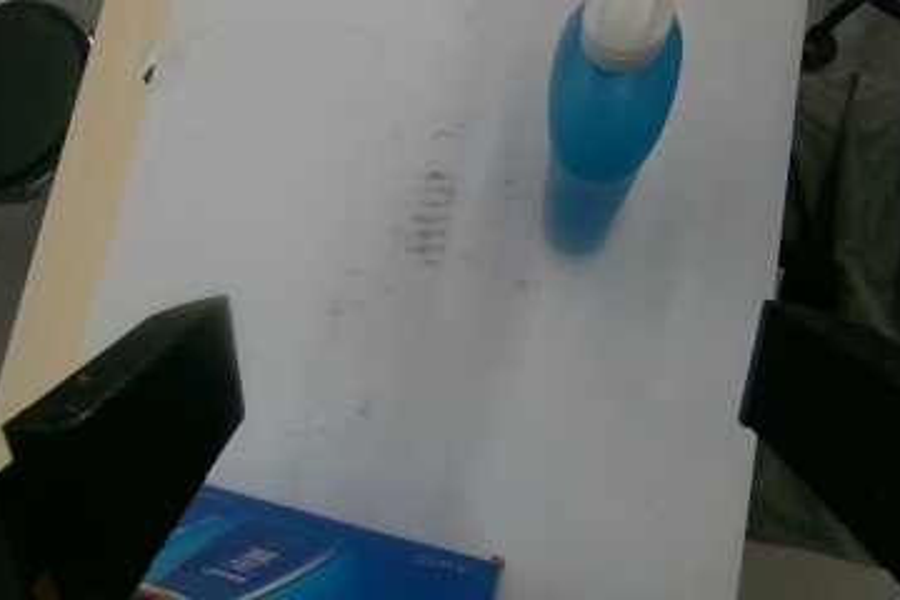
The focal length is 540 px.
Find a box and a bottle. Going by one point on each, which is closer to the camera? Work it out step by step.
Box: pixel (248, 548), depth ≈ 29.5 cm
Bottle: pixel (616, 63), depth ≈ 20.9 cm
Compare the depths: 20.9 < 29.5
Closer: bottle
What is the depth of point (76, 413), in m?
0.06
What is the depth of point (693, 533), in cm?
34.2
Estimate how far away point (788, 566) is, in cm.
90.2
